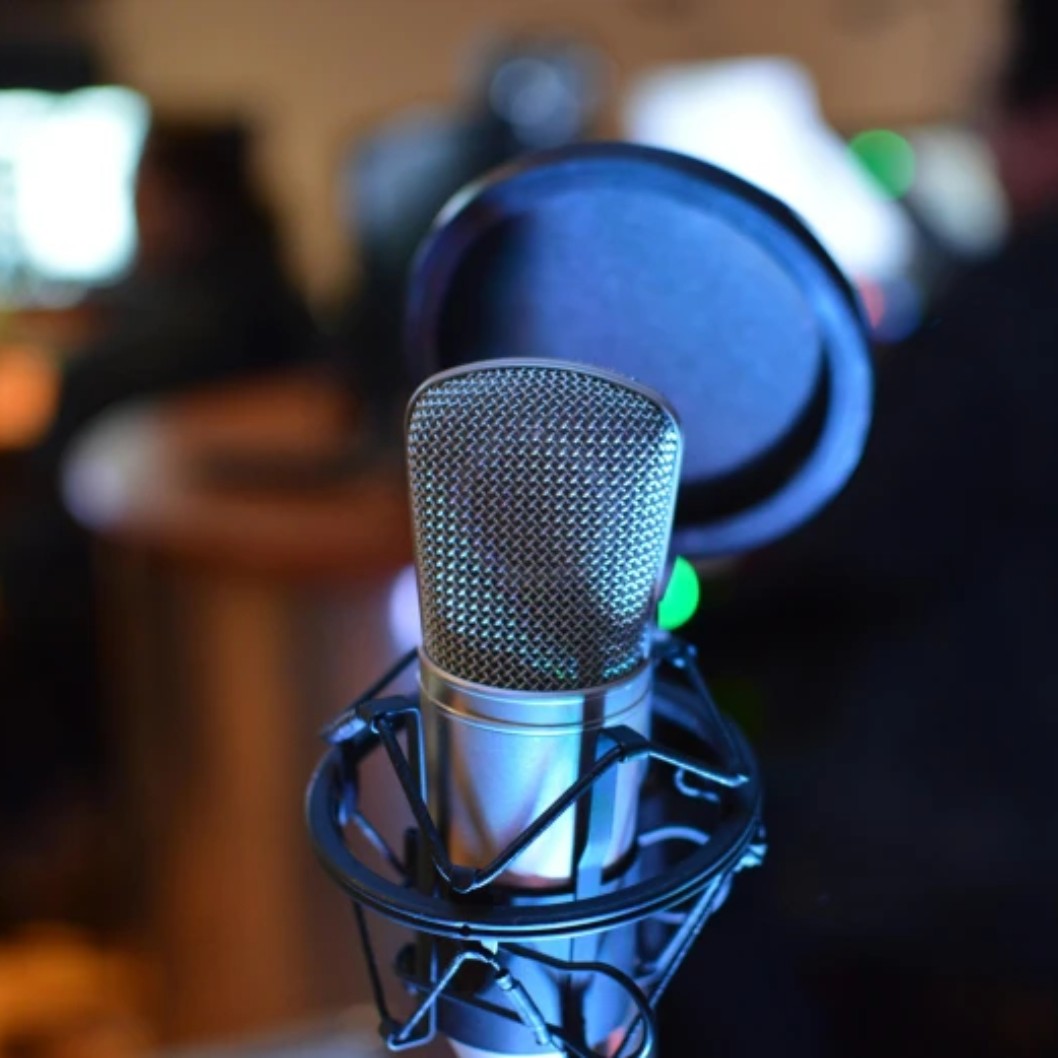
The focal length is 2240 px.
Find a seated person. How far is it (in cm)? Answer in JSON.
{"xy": [33, 549], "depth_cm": 311.2}
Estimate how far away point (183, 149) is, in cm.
325.7
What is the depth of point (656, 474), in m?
1.235
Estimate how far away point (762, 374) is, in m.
1.311
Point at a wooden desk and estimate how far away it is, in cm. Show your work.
Position in the image: (238, 677)
Edge pixels: (238, 390), (244, 1030)
Span in pixels = sqrt((244 - 238)**2 + (1030 - 390)**2) = 640 px
Physical span ~ 73.4 cm
Distance from the camera = focal length * physical span / span in pixels = 2240 * 73.4 / 640 = 256.9 cm
